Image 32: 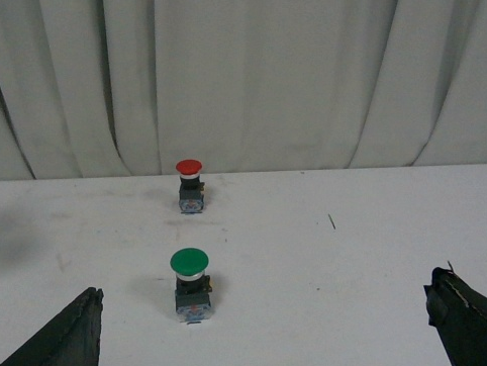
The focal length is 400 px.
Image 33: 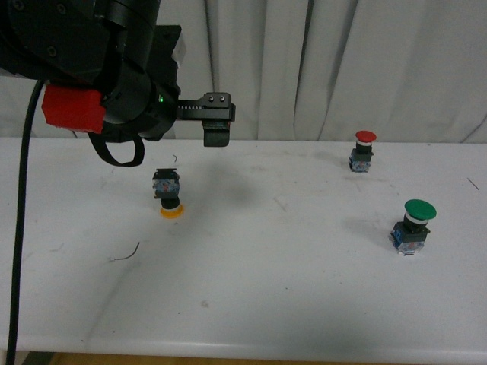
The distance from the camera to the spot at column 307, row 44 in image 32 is 59.5 cm.
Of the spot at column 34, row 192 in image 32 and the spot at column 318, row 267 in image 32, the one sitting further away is the spot at column 34, row 192 in image 32.
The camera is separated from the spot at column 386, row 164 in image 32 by 73.7 cm.
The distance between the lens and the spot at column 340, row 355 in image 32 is 39.1 cm.
